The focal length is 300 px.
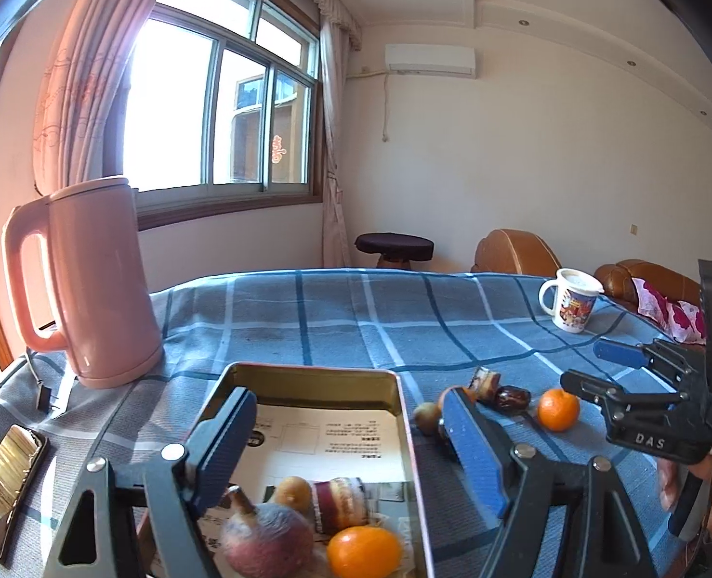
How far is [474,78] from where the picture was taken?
195.2cm

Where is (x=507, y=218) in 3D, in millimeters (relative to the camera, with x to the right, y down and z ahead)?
(1310, -637, 2280)

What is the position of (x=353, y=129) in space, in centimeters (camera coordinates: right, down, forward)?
(-1.1, -148.0, 243.6)

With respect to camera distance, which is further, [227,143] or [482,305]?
[227,143]

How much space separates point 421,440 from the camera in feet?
0.731

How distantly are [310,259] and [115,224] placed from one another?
2.157m

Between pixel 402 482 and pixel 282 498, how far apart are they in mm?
99

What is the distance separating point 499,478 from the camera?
2.47 inches

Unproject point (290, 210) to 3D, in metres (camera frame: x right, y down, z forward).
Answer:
(-0.455, -0.561, 1.993)

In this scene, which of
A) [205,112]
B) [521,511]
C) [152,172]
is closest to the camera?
[521,511]

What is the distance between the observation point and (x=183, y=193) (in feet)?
3.728

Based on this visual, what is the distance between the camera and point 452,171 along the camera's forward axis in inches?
91.12

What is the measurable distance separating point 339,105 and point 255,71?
85.0cm

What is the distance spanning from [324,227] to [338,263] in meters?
0.329

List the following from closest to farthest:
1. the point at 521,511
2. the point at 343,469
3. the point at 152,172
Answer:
the point at 521,511, the point at 343,469, the point at 152,172

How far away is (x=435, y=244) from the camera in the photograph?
8.372 feet

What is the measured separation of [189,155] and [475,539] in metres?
1.598

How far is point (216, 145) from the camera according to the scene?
1.318 metres

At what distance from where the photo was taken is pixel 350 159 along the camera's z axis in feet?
8.313

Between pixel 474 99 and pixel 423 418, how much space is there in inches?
107.23

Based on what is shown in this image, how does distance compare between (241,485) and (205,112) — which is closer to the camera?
(241,485)

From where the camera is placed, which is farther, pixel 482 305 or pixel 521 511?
pixel 482 305

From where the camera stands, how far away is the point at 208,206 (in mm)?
1244
